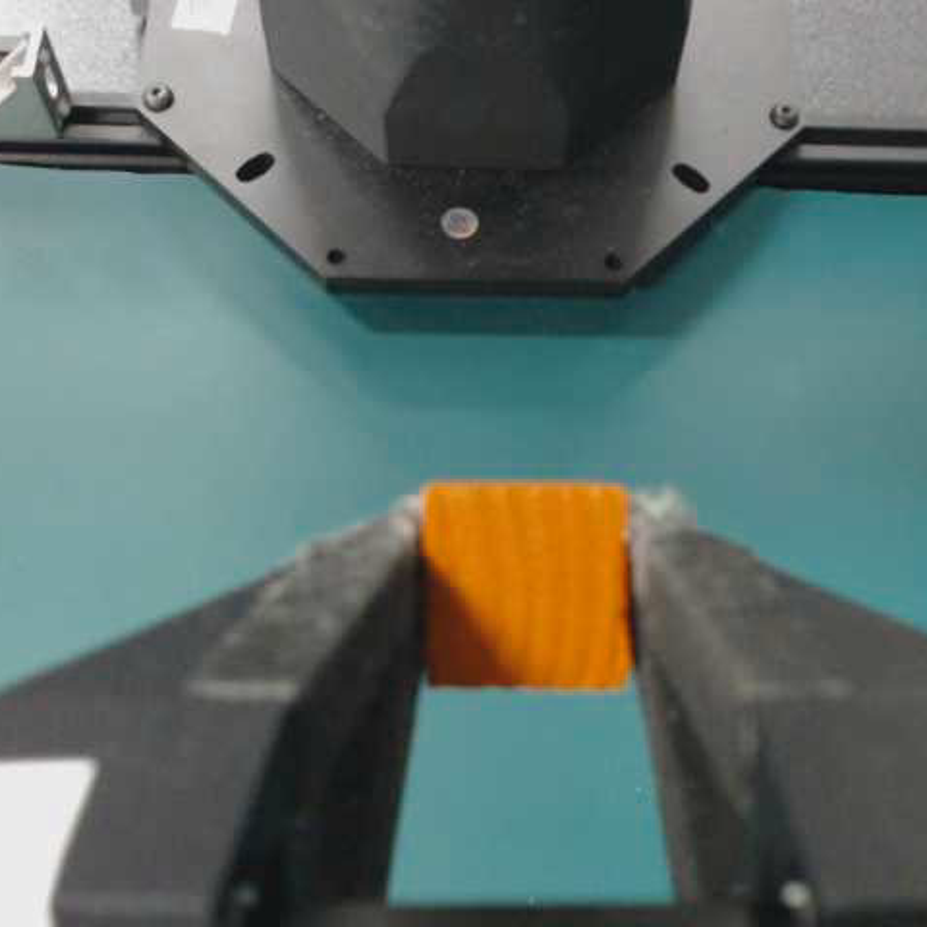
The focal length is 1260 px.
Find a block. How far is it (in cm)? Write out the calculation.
Position in the image: (526, 582)
Edges: (526, 481), (526, 688)
Apparent size = 688 - 481 = 207 px
Physical size ≈ 2.4 cm
Depth = focal length × physical size / apparent size = 1260 × 2.4 / 207 = 14.6 cm
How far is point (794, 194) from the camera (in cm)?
37.1
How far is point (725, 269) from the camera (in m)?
0.36
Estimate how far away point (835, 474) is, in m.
0.33
